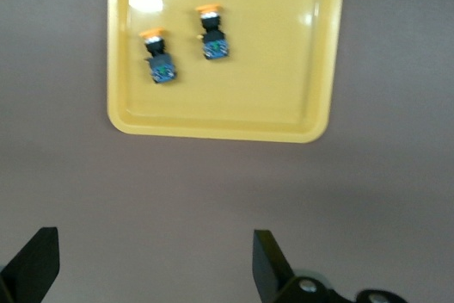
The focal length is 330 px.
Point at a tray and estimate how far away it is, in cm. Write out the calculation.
Location: (273, 79)
Endpoints: (108, 43), (336, 51)
Apparent size = sqrt((336 - 108)**2 + (51 - 43)**2) = 228 px
True size ~ 33.9 cm
Distance from the camera = focal length * true size / apparent size = 330 * 33.9 / 228 = 49.1 cm
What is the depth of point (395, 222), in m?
0.542
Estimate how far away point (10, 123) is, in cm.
55.6
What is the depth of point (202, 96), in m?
0.530
